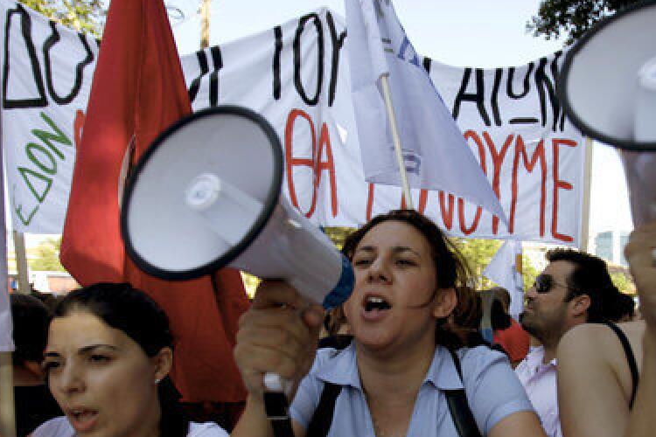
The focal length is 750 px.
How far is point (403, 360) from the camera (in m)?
1.291
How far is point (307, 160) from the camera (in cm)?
286.3
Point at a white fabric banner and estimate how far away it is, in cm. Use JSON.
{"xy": [305, 128], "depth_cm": 287.6}
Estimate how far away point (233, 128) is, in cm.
80.3
